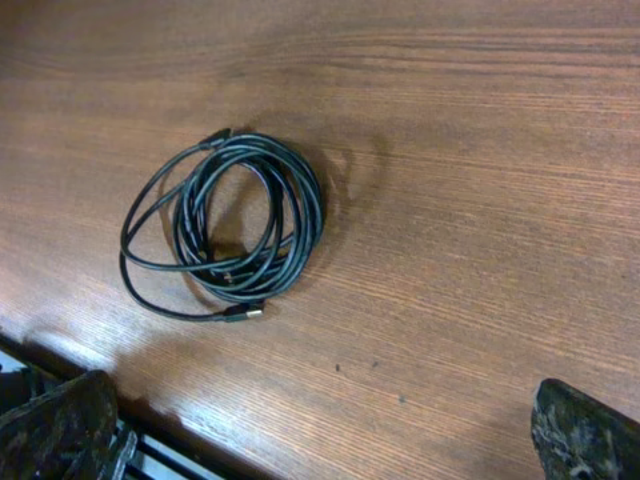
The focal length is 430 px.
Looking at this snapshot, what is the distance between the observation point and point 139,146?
46.1 centimetres

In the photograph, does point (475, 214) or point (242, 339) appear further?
point (242, 339)

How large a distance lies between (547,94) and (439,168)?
3.33 inches

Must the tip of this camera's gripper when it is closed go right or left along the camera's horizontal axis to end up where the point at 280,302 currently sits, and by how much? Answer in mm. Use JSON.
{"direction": "left", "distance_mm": 32}

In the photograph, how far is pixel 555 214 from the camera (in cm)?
26.6

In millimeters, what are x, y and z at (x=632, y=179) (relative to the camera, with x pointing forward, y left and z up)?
(251, -185, 36)

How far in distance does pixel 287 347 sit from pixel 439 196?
0.158m

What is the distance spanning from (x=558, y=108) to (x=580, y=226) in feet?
0.264

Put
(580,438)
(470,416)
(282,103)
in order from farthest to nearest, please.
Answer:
1. (282,103)
2. (470,416)
3. (580,438)

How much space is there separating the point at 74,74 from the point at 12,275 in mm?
261

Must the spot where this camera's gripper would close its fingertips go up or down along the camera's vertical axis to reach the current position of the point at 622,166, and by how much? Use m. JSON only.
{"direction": "up", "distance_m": 0.079}

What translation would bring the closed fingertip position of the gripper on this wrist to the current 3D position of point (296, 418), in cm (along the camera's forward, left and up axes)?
(21.6, 1.8, -9.4)

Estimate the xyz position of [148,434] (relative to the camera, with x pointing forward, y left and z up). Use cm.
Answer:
(35.0, 13.8, -15.7)

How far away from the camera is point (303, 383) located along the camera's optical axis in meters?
0.316

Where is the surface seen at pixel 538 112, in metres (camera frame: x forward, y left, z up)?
(0.284, -0.145, 0.085)

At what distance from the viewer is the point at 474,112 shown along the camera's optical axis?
304 mm

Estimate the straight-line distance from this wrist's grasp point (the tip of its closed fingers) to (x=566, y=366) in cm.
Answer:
20.9

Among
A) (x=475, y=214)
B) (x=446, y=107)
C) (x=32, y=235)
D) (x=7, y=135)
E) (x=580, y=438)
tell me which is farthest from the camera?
(x=7, y=135)

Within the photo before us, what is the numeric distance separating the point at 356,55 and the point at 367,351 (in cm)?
24.0

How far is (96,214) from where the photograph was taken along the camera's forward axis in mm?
466

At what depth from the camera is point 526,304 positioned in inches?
10.31

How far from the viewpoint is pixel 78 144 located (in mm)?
511

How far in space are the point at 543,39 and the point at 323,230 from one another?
204 millimetres

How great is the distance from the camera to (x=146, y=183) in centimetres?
44.3

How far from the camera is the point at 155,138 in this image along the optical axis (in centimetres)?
45.3

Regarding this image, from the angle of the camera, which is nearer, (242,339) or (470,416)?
(470,416)

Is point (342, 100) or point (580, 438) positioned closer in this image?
point (580, 438)
